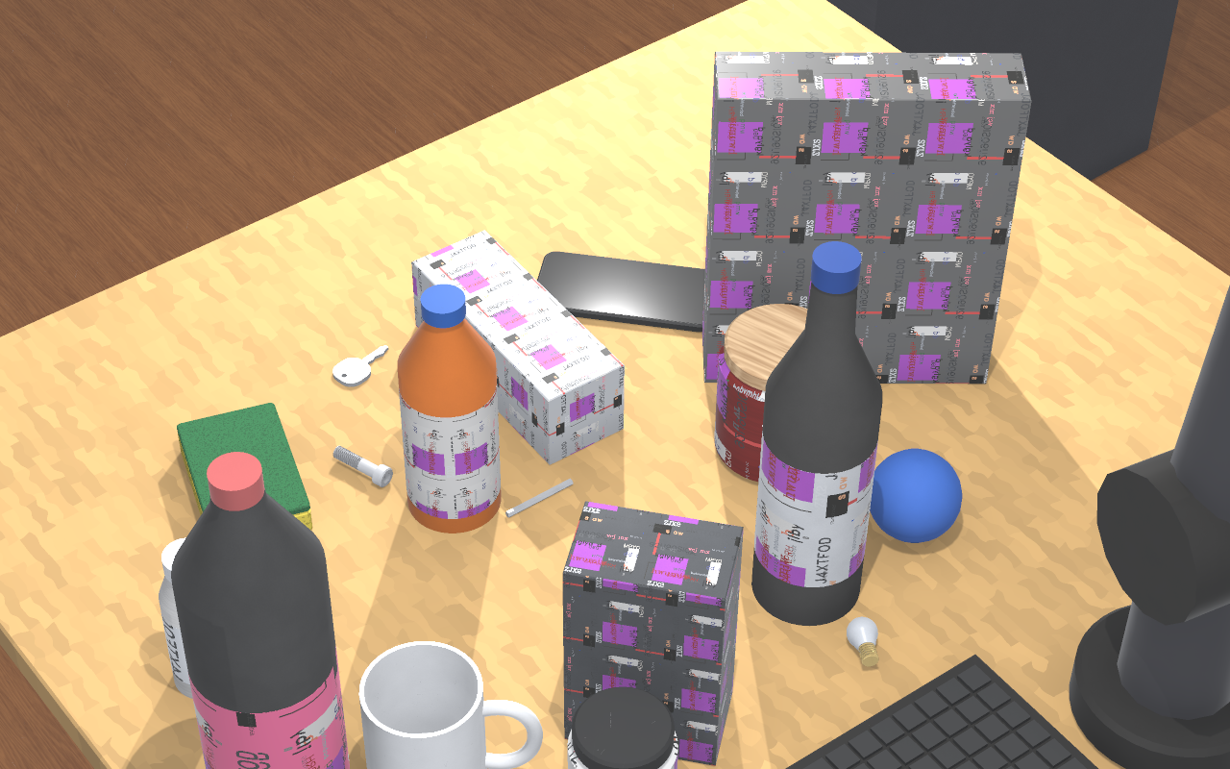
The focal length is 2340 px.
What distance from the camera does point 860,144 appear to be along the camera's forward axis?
64.29 inches

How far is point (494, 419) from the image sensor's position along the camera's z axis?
162.9 cm

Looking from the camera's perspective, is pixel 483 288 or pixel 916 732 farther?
pixel 483 288

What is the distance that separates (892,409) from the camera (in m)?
1.772

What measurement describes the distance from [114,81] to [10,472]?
182.6 centimetres

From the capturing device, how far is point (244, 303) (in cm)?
185.3

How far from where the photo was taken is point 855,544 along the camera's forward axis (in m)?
1.576

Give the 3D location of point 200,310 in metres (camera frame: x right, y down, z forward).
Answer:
(-0.327, -0.059, 1.847)

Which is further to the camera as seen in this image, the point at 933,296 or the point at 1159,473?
the point at 933,296

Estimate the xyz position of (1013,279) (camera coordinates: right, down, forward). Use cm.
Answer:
(32.0, -8.4, 188.1)

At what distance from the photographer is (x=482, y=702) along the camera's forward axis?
1.458 metres

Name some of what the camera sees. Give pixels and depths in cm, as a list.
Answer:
- box (653, 617): 144.0 cm

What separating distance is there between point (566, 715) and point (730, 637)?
0.123 m

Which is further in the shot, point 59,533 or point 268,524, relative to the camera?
point 59,533

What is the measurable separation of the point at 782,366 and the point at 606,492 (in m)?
0.253

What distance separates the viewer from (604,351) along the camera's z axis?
67.64 inches

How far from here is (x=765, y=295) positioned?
68.08 inches

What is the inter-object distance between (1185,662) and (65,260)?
2030 mm
